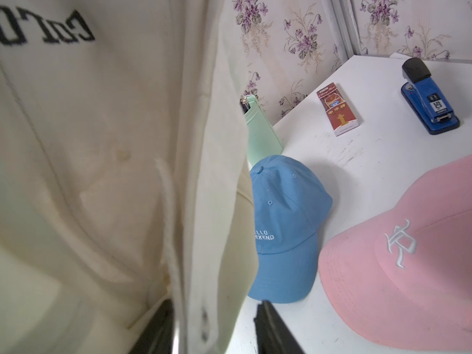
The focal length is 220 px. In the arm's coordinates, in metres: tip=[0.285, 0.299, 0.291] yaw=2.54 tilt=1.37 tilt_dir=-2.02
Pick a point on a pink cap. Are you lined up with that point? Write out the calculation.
Pink cap: at (419, 271)
Spot straight below the gripper: below the image
Gap right in the image ~ 0.109 m
Gap up in the image ~ 0.081 m
Image right, in the arm's axes = (cos(yaw), sin(yaw)) = (cos(2.54), sin(2.54)) = (-0.824, 0.566)
Image up, in the arm's axes = (-sin(yaw), cos(yaw)) = (-0.566, -0.824)
Move = gap right * image right + gap up * image up = 0.109 * (-0.824, 0.566) + 0.081 * (-0.566, -0.824) = (-0.136, -0.005) m
Target = tip + move = (0.285, 0.299) + (-0.136, -0.005) = (0.149, 0.294) m
Distance to move = sqrt((-0.136)**2 + (-0.005)**2) = 0.136 m
Lined up (within 0.02 m)? 0.136 >= 0.02, so no
